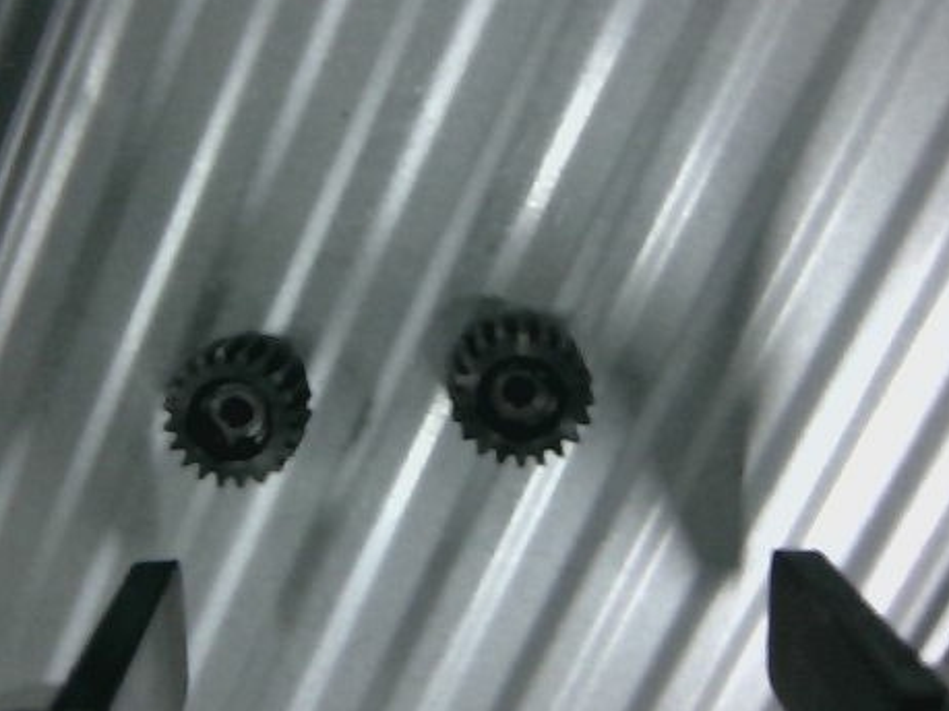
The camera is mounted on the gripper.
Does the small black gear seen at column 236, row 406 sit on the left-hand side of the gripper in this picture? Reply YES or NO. YES
